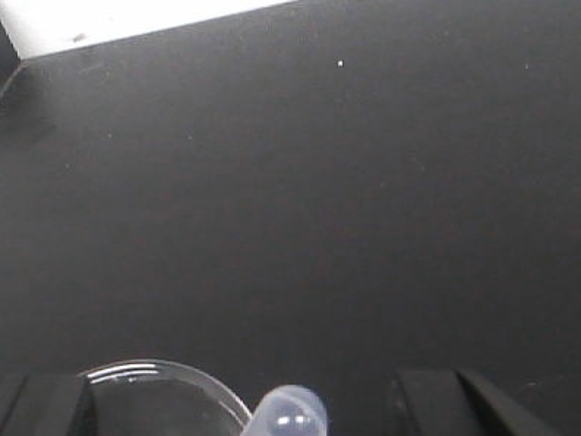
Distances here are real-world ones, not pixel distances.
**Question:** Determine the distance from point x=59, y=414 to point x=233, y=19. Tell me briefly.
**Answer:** They're about 53.9 cm apart.

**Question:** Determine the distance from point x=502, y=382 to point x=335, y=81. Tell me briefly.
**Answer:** They're about 26.4 cm apart.

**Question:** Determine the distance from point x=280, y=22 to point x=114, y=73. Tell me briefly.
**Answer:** They're about 13.7 cm apart.

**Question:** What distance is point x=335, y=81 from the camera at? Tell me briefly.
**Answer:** Around 48.3 cm.

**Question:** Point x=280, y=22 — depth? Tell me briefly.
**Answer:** Maybe 57.4 cm.

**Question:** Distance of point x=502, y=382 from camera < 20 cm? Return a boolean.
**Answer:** false

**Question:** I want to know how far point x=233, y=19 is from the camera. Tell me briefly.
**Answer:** 60.0 cm from the camera.

